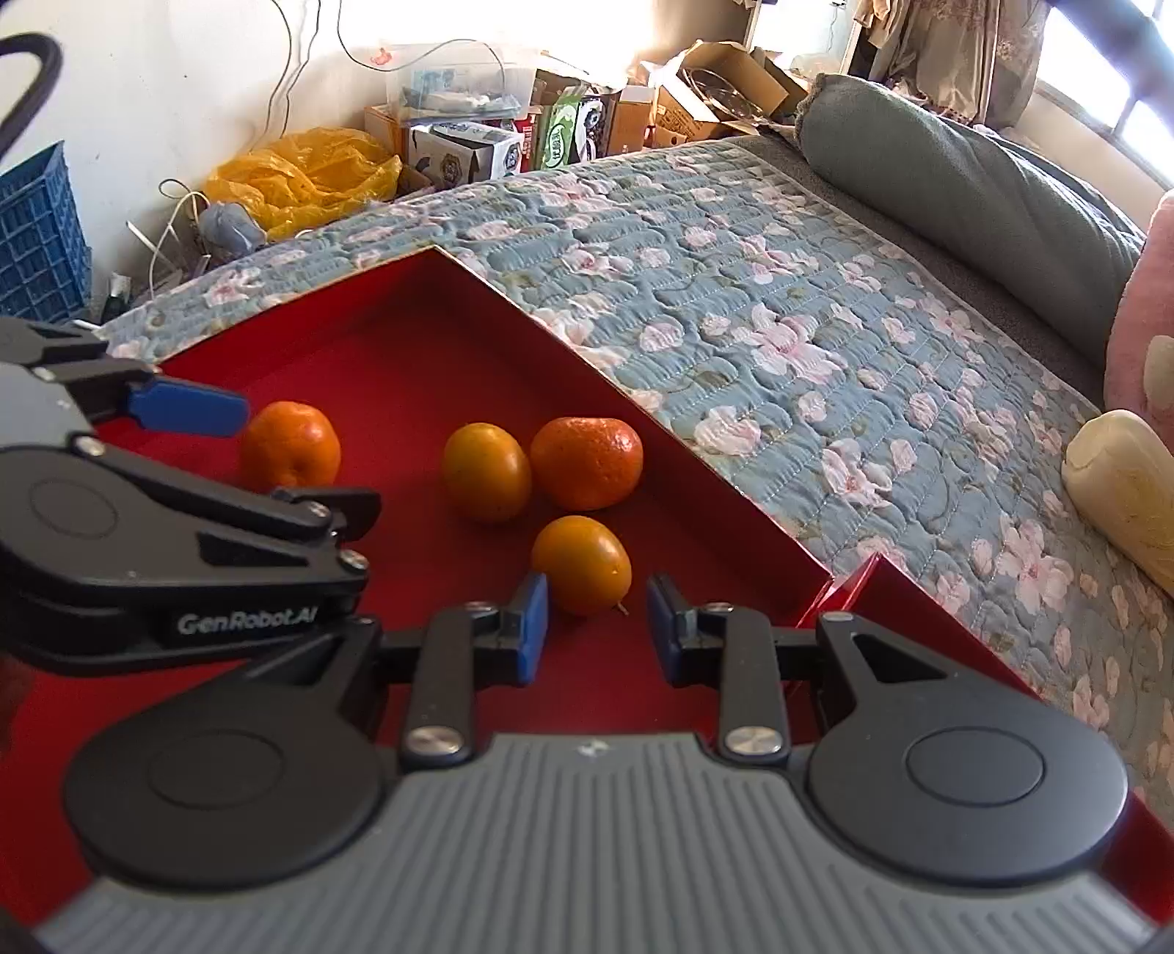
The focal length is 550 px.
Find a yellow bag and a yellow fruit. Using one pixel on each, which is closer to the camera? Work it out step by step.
Yellow bag: at (309, 177), depth: about 87.9 cm
Yellow fruit: at (486, 470), depth: about 18.6 cm
Comparison: 18.6 < 87.9
Closer to the camera: yellow fruit
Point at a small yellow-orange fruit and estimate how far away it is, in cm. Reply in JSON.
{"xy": [582, 563], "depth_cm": 17.1}
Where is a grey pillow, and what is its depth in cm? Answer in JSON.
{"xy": [954, 169], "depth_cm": 44.2}
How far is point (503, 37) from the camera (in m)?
0.909
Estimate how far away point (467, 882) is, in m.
0.036
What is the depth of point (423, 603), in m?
0.177
